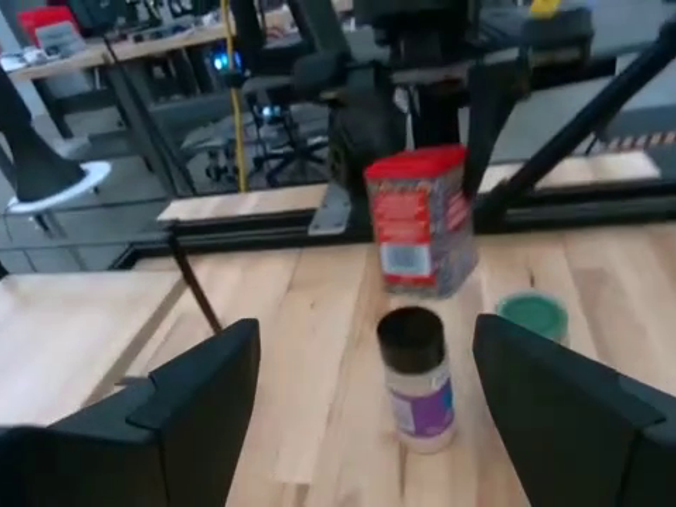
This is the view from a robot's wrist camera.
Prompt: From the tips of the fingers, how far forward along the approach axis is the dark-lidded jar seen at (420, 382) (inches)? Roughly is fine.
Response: It's 6 inches.

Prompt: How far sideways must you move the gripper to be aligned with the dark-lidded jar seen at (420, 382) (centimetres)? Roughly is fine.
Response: Maybe 5 centimetres right.

